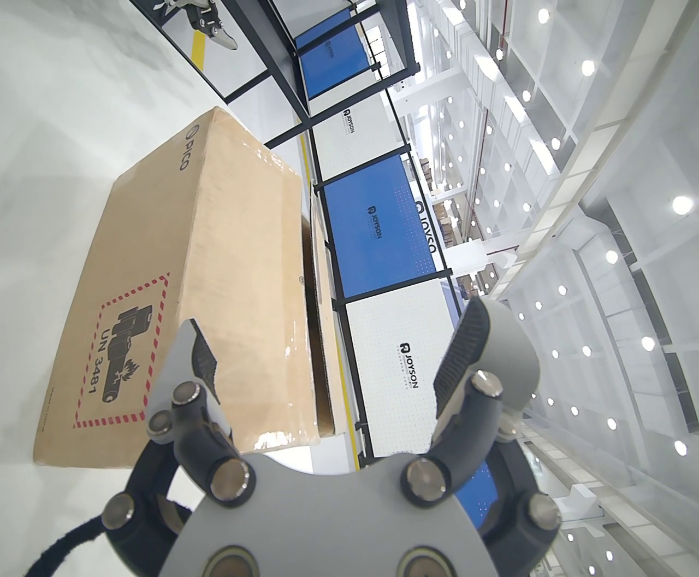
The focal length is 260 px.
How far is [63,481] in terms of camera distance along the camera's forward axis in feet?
0.68

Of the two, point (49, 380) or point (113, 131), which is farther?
point (113, 131)

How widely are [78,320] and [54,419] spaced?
82 millimetres

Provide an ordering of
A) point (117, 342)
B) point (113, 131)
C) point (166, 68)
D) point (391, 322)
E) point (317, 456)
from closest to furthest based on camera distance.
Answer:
point (117, 342), point (113, 131), point (166, 68), point (317, 456), point (391, 322)

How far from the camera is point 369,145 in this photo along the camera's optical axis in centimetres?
282.7

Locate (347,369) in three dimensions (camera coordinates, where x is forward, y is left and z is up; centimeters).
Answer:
(251.4, -7.0, -72.7)

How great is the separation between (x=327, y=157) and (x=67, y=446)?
328.9 cm

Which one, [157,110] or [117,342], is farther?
[157,110]

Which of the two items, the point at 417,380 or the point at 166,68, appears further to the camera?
the point at 417,380

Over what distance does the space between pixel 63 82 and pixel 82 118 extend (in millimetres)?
47

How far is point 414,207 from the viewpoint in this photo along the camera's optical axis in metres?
2.64

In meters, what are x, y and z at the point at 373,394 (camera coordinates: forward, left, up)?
(2.410, -0.305, -0.922)

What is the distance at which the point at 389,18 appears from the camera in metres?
0.68

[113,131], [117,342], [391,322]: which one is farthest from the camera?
[391,322]

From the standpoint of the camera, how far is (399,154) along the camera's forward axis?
9.020 feet

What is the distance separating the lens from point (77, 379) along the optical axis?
0.650 ft

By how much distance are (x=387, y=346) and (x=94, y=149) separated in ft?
7.81

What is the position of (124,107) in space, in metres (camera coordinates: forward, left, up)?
(0.346, 0.300, 0.263)

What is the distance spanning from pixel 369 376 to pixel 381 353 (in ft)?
0.76

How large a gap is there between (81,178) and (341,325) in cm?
246.0

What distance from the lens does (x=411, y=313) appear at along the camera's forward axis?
2.45 meters

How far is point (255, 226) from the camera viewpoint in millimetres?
250

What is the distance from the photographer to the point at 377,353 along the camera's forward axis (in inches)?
97.77
